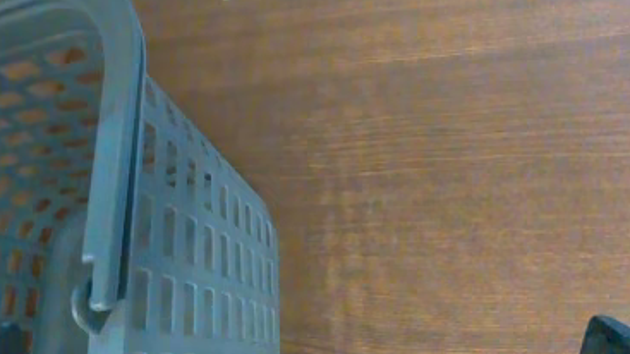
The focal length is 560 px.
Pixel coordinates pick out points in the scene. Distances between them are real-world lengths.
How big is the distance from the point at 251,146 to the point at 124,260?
34.1 cm

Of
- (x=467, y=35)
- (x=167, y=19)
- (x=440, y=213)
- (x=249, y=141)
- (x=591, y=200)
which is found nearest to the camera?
(x=591, y=200)

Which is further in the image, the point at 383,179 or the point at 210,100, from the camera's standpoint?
the point at 210,100

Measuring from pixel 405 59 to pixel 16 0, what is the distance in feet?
1.125

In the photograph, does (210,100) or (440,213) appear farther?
(210,100)

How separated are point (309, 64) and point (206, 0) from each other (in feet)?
0.547

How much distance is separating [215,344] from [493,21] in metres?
0.368

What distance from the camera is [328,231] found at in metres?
0.492

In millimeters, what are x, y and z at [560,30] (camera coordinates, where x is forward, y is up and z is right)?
(474, 126, 211)

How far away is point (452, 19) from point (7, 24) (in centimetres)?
37.6

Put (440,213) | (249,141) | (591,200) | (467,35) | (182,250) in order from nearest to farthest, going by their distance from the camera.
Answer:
(182,250) < (591,200) < (440,213) < (467,35) < (249,141)

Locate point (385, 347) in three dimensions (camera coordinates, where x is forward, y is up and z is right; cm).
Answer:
(44.5, -13.4, 5.5)

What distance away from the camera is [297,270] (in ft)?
1.612

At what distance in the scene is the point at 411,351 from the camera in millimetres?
438

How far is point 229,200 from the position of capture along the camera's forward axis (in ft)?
1.244

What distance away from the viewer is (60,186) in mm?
478

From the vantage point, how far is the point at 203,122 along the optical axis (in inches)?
22.76

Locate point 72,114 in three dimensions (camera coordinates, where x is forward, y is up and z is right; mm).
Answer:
(381, 43, -167)

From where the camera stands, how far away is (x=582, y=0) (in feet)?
1.559

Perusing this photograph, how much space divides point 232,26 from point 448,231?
0.324 m

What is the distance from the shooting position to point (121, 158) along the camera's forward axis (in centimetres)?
21.7

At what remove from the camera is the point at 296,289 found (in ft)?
1.593

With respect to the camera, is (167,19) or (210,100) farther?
(167,19)
